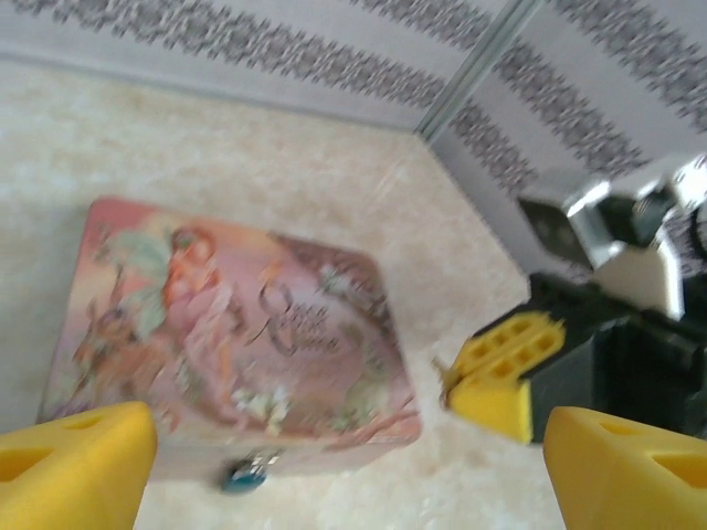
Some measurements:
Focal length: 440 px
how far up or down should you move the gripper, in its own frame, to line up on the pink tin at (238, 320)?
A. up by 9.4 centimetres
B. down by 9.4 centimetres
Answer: B. down by 9.4 centimetres
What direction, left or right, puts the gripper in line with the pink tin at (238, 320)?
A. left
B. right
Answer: A. left
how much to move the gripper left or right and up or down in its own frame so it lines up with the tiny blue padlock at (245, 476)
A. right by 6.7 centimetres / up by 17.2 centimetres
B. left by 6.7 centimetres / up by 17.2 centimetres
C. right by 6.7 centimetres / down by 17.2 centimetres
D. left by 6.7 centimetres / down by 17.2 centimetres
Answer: D. left by 6.7 centimetres / down by 17.2 centimetres
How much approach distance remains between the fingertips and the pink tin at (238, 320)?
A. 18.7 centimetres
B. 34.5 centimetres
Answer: A. 18.7 centimetres
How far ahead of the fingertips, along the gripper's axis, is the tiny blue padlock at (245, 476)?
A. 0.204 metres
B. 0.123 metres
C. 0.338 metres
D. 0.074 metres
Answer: B. 0.123 metres
